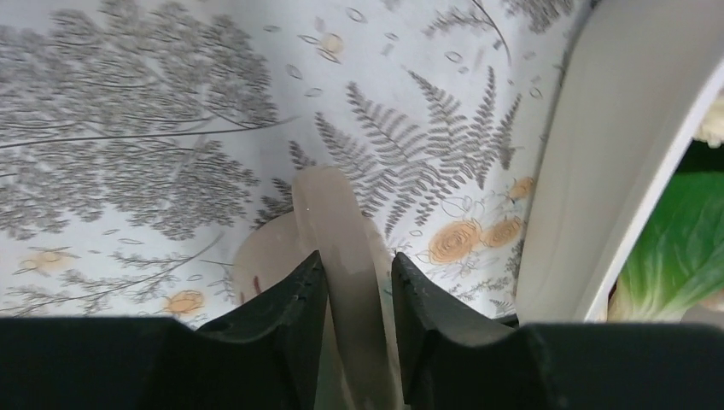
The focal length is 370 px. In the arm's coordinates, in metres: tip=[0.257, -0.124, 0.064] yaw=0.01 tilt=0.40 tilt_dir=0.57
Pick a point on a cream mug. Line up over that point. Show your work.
Cream mug: at (328, 226)
Spot straight below the gripper: (358, 255)
Gap right in the image ≈ -0.013 m
Gap up in the image ≈ 0.021 m
Image right, in the arm's axes = (cos(yaw), sin(yaw)) = (cos(0.01), sin(0.01)) = (1.000, 0.010)
Image up, in the arm's axes = (-sin(yaw), cos(yaw)) = (-0.010, 1.000)
Move = gap right × image right + gap up × image up = -0.013 × (1.000, 0.010) + 0.021 × (-0.010, 1.000) = (-0.013, 0.021) m
Target = tip + move = (0.257, -0.124) + (-0.013, 0.021) = (0.244, -0.103) m
Length of the move = √((-0.013)² + 0.021²) = 0.025 m
Already lined up (within 0.02 m)? 0.025 ≥ 0.02, so no
